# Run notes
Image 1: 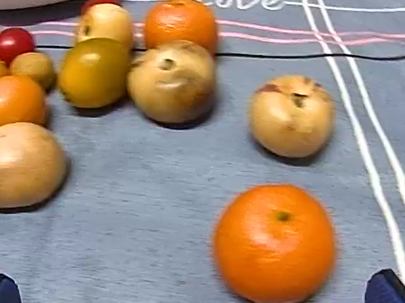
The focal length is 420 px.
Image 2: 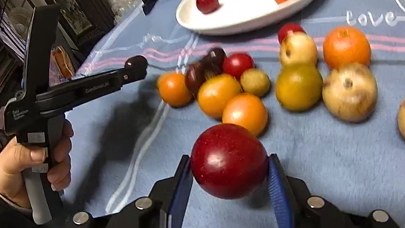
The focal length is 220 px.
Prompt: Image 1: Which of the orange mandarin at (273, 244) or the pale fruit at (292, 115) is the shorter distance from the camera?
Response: The orange mandarin

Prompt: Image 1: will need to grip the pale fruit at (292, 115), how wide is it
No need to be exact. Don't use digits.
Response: Four centimetres

